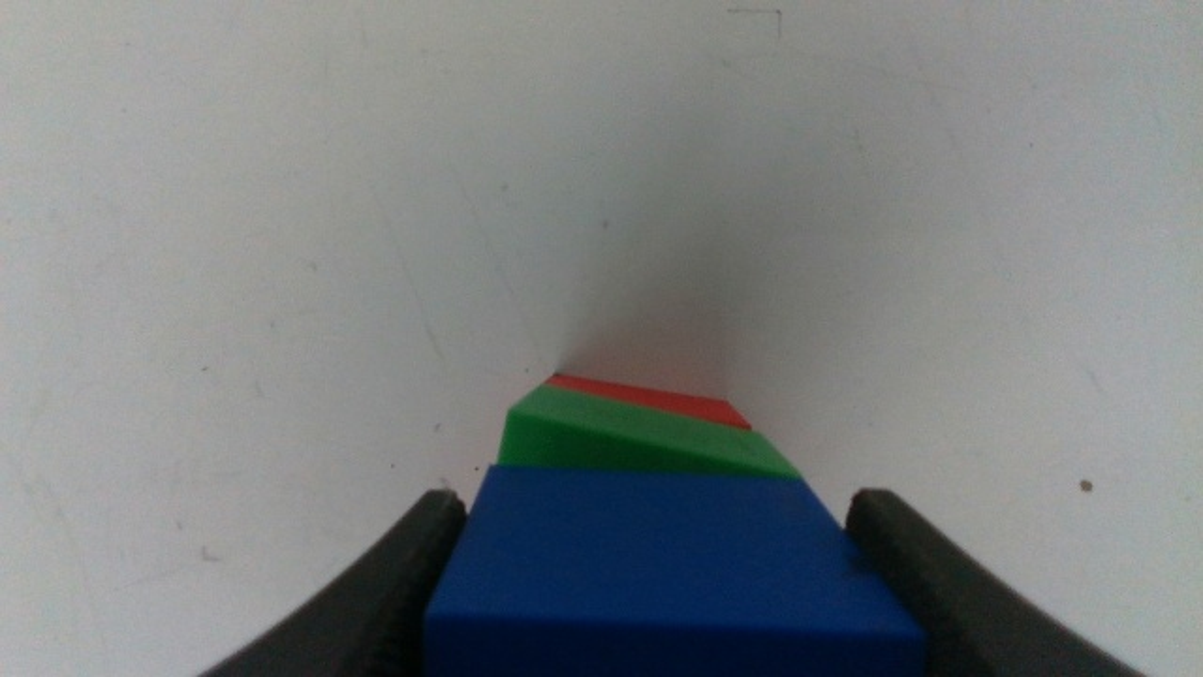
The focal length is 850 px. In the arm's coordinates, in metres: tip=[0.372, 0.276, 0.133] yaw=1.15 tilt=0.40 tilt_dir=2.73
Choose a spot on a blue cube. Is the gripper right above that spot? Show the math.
Blue cube: at (671, 576)
Going straight down, the gripper lands at: (641, 572)
Gap right in the image ~ 0.003 m
Gap up in the image ~ 0.003 m
Image right, in the arm's axes = (cos(yaw), sin(yaw)) = (cos(1.15), sin(1.15)) = (0.408, 0.913)
Image up, in the arm's axes = (-sin(yaw), cos(yaw)) = (-0.913, 0.408)
Move = gap right * image right + gap up * image up = 0.003 * (0.408, 0.913) + 0.003 * (-0.913, 0.408) = (-0.002, 0.004) m
Goal = tip + move = (0.372, 0.276) + (-0.002, 0.004) = (0.370, 0.280) m
Length of the move = sqrt((-0.002)**2 + 0.004**2) = 0.004 m
Lined up (within 0.02 m)? 0.004 < 0.02, so yes
